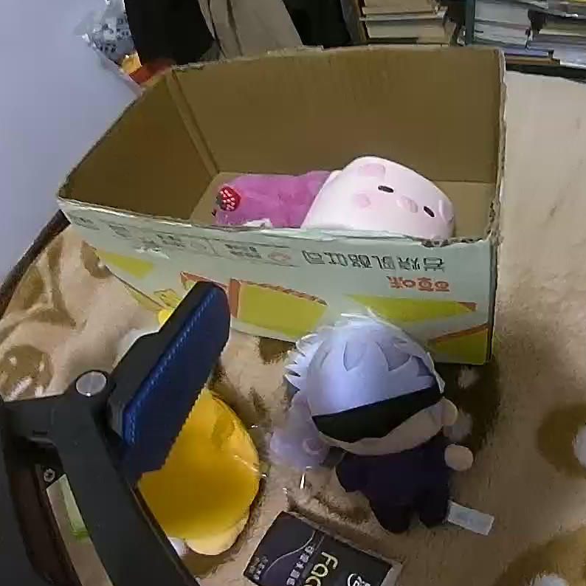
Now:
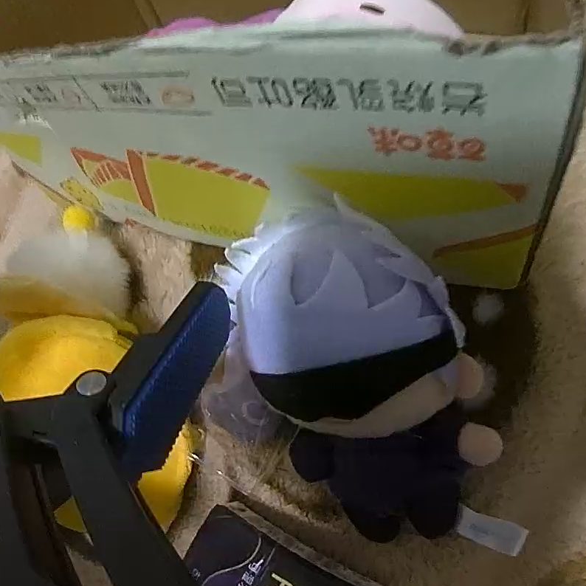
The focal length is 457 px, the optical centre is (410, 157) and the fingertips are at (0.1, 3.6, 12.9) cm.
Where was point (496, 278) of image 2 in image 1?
[470, 357]
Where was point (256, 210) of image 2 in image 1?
[316, 317]
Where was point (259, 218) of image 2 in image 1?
[318, 322]
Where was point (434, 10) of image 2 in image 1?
[425, 182]
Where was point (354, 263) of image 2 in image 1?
[380, 346]
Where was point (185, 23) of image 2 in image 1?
[253, 187]
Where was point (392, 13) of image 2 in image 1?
[398, 191]
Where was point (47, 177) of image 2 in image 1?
[143, 286]
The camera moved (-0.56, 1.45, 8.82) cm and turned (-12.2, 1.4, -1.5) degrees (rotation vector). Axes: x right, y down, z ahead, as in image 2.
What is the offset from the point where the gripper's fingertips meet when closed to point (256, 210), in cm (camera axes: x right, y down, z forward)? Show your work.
In image 1: (316, 317)
Lens distortion: small
Without the rotation = (316, 317) rotated by (12.2, -1.4, 1.5) degrees = (306, 212)
Shift in x = 306 − 256 = 50 px
Pixels from centre = 306 − 410 = -104 px
Depth = (focal length × move right − pixels from centre × move ahead) ÷ shift = (457 × (-0.56) − (-104) × 8.82) ÷ 50 = (-255.92 − (-917.28)) ÷ 50 = 661.36 ÷ 50 = 13.2 cm
Right of the camera ≈ -4.7 cm
Down from the camera ≈ 1.6 cm
From the fingertips = (right, down, depth) − fingertips = (-4.7, 1.6, 13.2) − (0.1, 3.6, 12.9) = (-4.8, -2.0, 0.3) cm
Between the fingers? no
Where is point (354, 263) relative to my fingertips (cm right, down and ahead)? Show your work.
In image 1: (380, 346)
Lens distortion: too large to triangulate
Depth ≈ 10.8 cm
Right of the camera = (x − centre x) × depth ÷ focal length = (354 − 410) × 10.8 ÷ 457 = -1.3 cm
Down from the camera = (y − centre y) × depth ÷ focal length = (263 − 157) × 10.8 ÷ 457 = 2.5 cm
From the fingertips = (right, down, depth) − fingertips = (-1.3, 2.5, 10.8) − (0.1, 3.6, 12.9) = (-1.4, -1.1, -2.1) cm
Between the fingers? maybe
